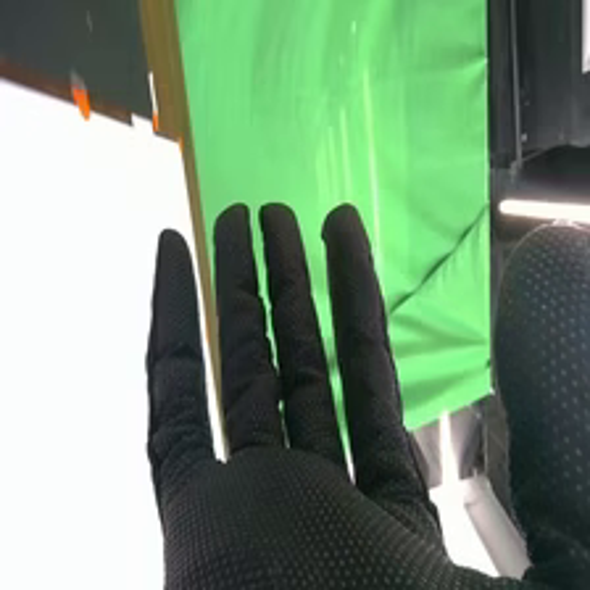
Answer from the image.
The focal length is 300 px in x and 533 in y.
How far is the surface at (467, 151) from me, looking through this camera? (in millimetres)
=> 1216 mm
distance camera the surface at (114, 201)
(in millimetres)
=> 247 mm
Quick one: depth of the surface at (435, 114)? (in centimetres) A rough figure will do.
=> 120 cm
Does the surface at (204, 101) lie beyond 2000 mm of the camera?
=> No
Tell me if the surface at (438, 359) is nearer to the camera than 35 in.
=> No
